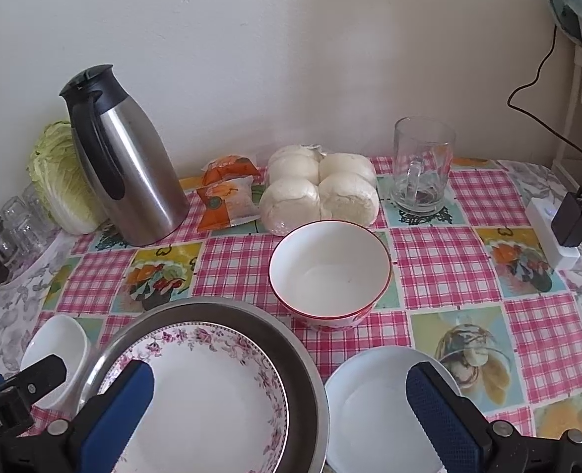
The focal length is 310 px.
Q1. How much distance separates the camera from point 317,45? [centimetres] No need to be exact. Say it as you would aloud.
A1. Forty-two centimetres.

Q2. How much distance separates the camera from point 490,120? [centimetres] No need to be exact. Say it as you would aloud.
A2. Forty-seven centimetres.

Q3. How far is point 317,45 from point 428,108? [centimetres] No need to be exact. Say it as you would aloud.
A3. Twenty-three centimetres.

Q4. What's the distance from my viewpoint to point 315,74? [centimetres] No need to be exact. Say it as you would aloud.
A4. Forty-six centimetres.

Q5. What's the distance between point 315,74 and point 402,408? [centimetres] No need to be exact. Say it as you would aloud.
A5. Forty-eight centimetres.

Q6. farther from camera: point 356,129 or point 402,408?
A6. Point 356,129.

